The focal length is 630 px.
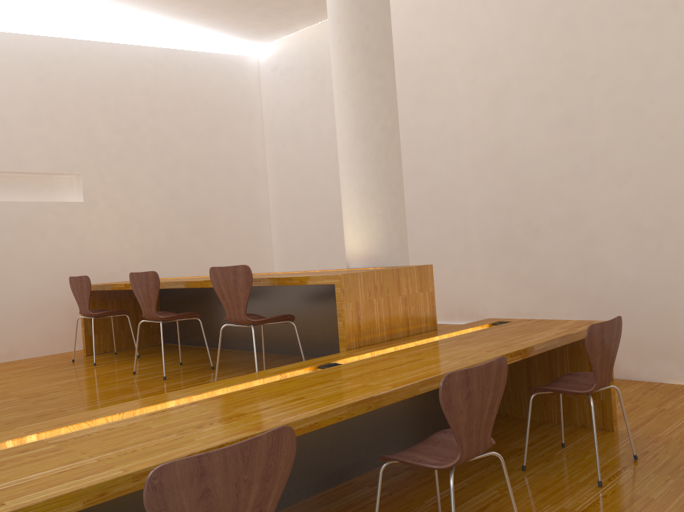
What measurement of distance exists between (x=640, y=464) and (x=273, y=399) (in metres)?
1.88

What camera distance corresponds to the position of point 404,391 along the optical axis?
2.21m

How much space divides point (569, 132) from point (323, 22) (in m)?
3.07

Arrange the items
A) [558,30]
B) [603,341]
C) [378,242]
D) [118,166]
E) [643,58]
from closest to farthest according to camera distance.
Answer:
[603,341] → [378,242] → [643,58] → [558,30] → [118,166]

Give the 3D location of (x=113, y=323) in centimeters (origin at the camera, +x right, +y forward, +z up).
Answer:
(-192, 526, -56)

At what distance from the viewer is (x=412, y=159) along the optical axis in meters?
5.94

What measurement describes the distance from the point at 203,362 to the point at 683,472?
3073 mm

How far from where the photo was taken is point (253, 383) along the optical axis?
2503 millimetres

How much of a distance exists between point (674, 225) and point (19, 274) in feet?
17.2

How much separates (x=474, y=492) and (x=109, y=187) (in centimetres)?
470

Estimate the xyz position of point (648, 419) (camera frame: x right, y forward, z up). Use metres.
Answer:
(1.77, 3.63, -0.94)

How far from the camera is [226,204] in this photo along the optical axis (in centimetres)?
705

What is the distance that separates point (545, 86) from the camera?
4979mm

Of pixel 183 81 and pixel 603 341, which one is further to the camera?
pixel 183 81

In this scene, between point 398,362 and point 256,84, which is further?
point 256,84

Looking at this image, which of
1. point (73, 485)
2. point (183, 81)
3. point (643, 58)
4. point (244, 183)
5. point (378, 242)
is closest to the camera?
point (73, 485)

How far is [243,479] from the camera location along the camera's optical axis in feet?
4.47

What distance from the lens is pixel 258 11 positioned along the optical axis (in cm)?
630

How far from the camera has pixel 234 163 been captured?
716 cm

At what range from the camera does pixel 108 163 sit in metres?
6.10

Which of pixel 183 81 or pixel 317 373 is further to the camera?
pixel 183 81

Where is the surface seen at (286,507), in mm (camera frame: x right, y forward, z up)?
(-243, 2730, -1093)

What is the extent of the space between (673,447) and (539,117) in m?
2.80
